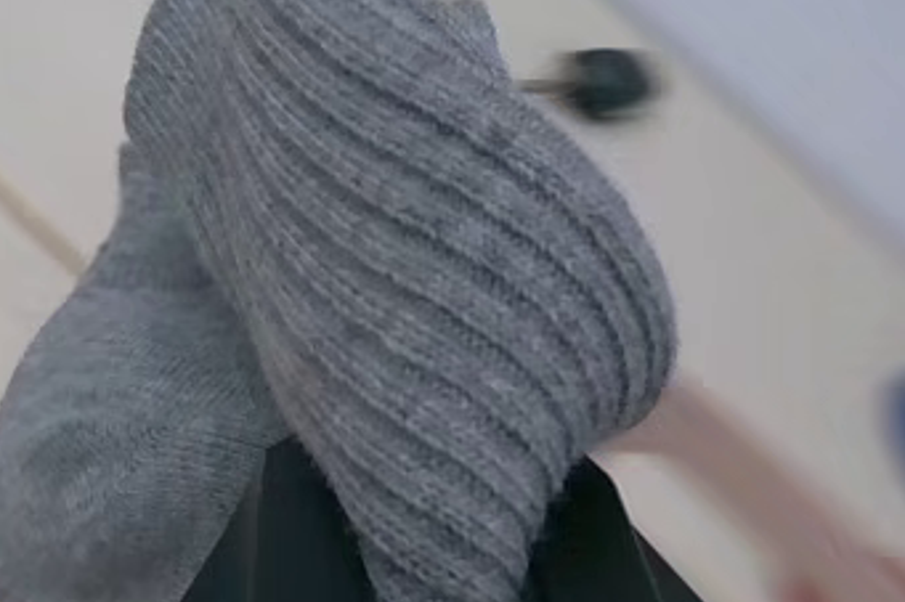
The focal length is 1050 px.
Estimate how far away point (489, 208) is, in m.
0.07
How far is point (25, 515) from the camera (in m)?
0.11
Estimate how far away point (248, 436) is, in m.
0.11
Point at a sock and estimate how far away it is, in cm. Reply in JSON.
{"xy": [447, 293], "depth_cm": 7.1}
